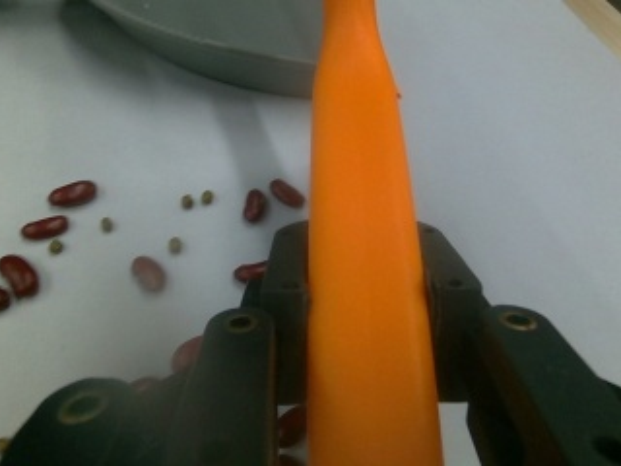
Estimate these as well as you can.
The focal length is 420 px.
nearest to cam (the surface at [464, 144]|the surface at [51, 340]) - the surface at [51, 340]
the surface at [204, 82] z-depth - 20 cm
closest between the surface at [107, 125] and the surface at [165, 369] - the surface at [165, 369]
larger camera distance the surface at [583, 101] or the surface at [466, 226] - the surface at [583, 101]
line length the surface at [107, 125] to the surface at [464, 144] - 16 cm
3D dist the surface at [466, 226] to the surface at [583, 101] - 13 cm
